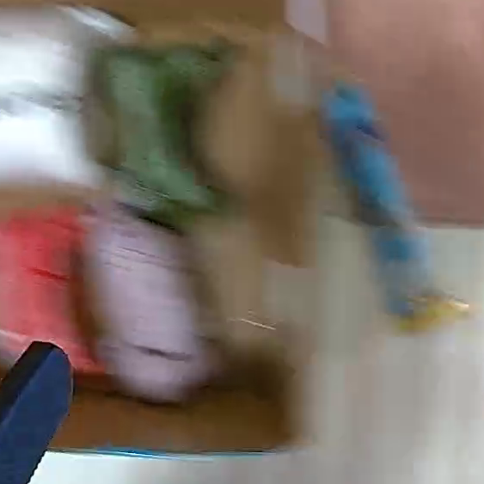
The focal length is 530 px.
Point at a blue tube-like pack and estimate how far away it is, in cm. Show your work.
Location: (380, 211)
Opposite edges: (325, 91), (435, 325)
Apparent size = sqrt((435 - 325)**2 + (325 - 91)**2) = 259 px
True size ~ 17.8 cm
Depth = focal length * true size / apparent size = 530 * 17.8 / 259 = 36.4 cm
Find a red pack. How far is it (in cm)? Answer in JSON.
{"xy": [36, 288], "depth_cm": 26.7}
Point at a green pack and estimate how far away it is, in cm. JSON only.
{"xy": [156, 125], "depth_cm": 28.0}
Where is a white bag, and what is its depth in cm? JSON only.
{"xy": [10, 99], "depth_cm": 26.8}
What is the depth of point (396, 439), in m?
0.331
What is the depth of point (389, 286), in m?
0.345
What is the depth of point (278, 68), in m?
0.348
